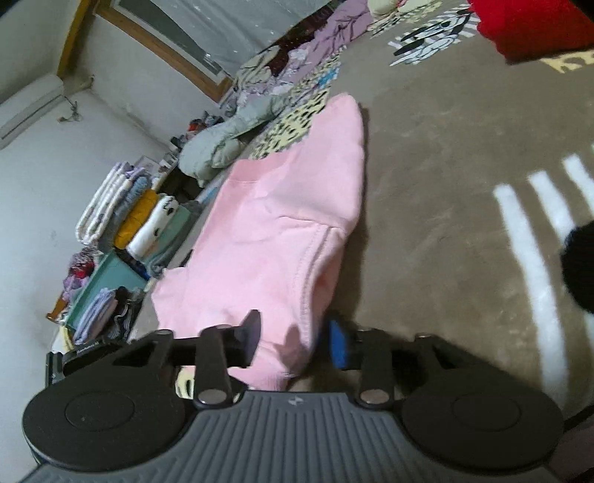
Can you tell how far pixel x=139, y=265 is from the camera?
Approximately 53.3 inches.
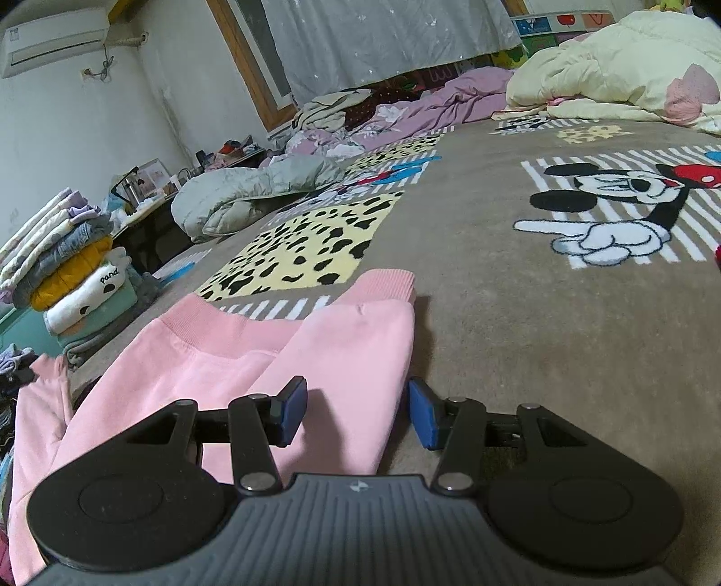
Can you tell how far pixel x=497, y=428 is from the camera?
Approximately 3.2 inches.
